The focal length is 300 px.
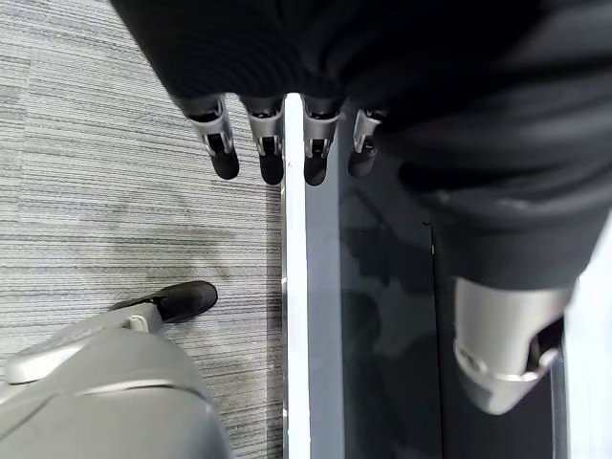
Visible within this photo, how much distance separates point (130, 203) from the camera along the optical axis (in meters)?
0.558

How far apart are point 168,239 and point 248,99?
20.66 inches

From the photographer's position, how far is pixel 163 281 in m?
0.571

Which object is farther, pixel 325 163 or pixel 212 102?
pixel 325 163

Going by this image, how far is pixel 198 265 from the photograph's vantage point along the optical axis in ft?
1.958

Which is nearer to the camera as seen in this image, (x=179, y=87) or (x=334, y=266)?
(x=179, y=87)

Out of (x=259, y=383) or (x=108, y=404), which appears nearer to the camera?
(x=108, y=404)

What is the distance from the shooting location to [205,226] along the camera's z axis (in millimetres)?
606

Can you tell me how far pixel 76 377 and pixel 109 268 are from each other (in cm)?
44.1

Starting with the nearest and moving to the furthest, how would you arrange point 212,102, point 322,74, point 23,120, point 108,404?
point 322,74 < point 212,102 < point 108,404 < point 23,120

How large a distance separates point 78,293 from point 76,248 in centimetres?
7.9

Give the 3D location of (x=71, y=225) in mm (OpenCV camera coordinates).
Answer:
(-421, -38, 522)

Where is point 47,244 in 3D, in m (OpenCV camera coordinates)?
(-0.452, -0.004, 0.509)

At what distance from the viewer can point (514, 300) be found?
53mm

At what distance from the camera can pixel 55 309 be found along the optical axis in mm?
508

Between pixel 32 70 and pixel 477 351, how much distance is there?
30.20 inches

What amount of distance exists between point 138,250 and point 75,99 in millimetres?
290

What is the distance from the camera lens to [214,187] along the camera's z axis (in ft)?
2.024

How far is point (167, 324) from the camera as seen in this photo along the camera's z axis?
571mm

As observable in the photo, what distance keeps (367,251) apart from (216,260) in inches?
12.02

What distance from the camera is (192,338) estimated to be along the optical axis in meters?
0.585

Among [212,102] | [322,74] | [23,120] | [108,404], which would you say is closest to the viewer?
[322,74]

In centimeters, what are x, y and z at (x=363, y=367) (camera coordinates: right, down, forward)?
(9.4, 22.1, 54.4)
